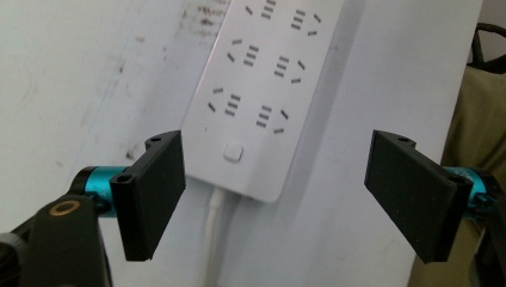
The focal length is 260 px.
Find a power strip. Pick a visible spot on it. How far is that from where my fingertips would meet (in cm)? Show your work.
Where the fingertips would meet: pixel (275, 160), depth ≈ 11.4 cm
Power strip: pixel (263, 90), depth ≈ 20.0 cm
Ahead = object depth − fingertip depth = 20.0 − 11.4 = 8.6 cm
Right of the fingertips ≈ -0.2 cm
Down from the fingertips ≈ -4.8 cm
Total distance = √(ahead² + right² + down²) = √(8.6² + (-0.2)² + (-4.8)²) = 9.9 cm
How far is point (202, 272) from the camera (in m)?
0.21
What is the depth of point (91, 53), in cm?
22.7
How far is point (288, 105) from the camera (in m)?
0.20
